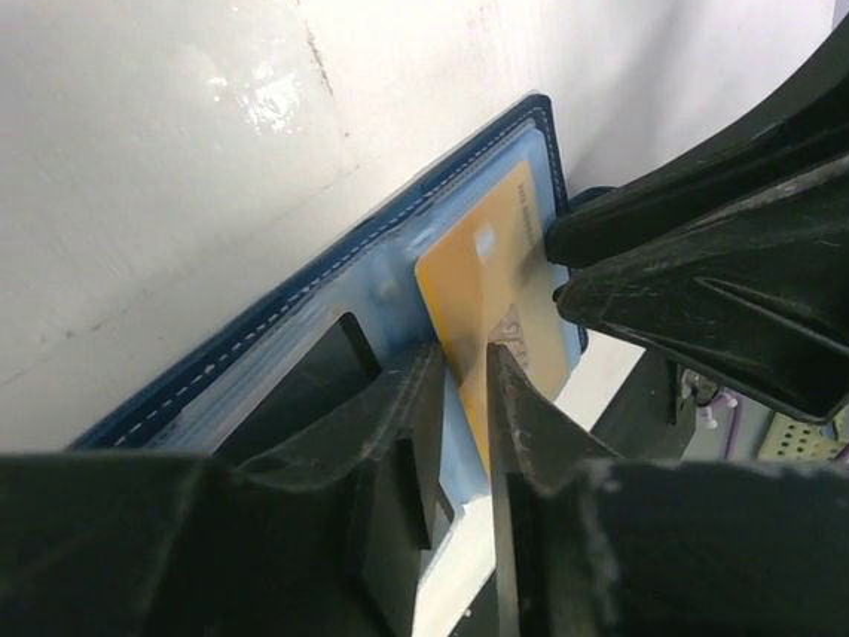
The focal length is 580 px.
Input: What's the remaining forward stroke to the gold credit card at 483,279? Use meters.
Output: About 0.020 m.
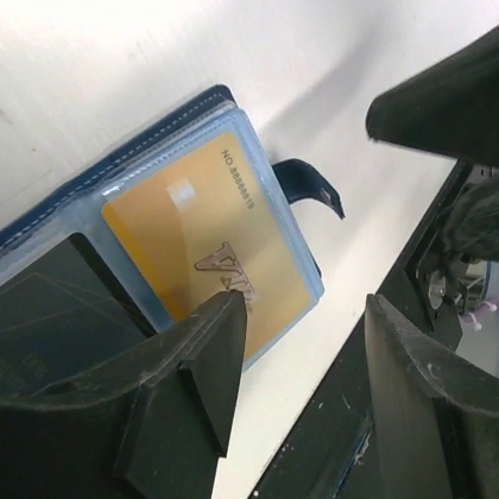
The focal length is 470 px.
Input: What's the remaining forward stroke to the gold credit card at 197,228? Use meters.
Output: About 0.030 m.
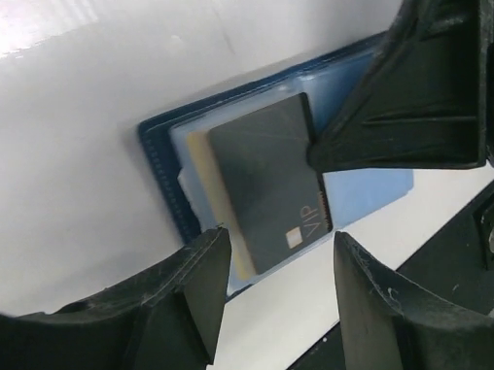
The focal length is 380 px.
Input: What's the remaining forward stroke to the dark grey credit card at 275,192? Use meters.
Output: About 0.043 m.
